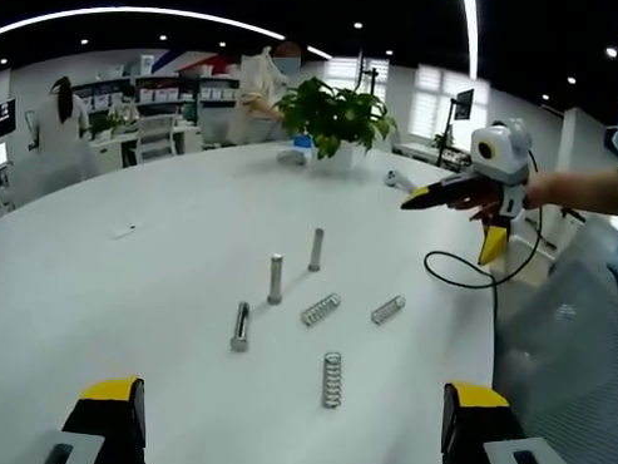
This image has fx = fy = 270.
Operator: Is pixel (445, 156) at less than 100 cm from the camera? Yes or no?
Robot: No.
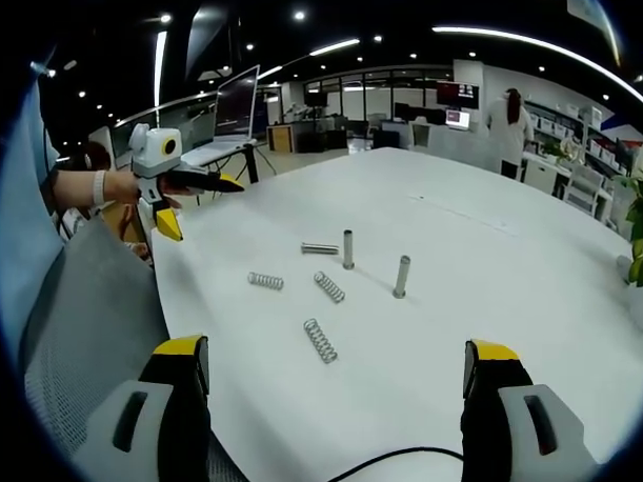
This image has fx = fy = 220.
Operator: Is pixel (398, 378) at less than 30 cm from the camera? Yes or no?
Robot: Yes.
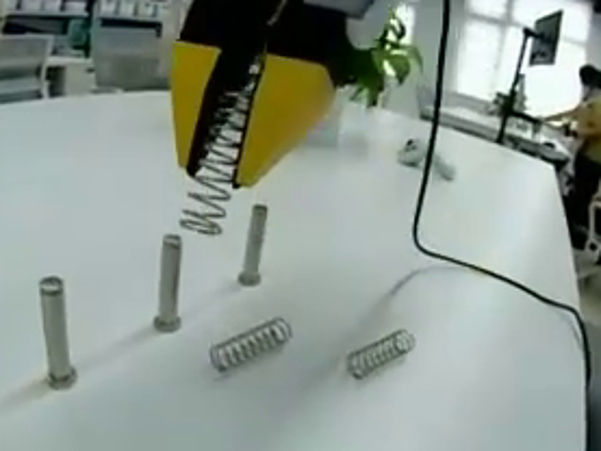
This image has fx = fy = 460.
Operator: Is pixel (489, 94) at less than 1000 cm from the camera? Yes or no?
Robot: Yes.
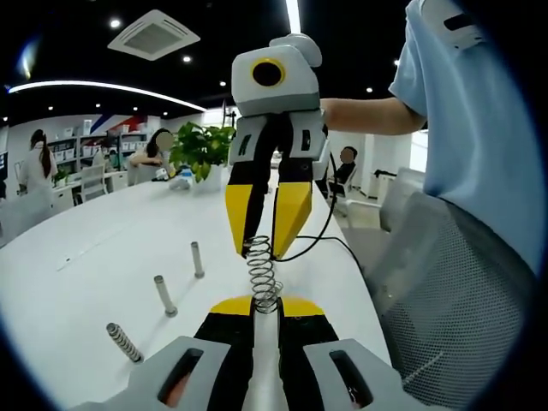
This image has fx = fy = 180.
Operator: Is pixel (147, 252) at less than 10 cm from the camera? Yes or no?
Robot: No.
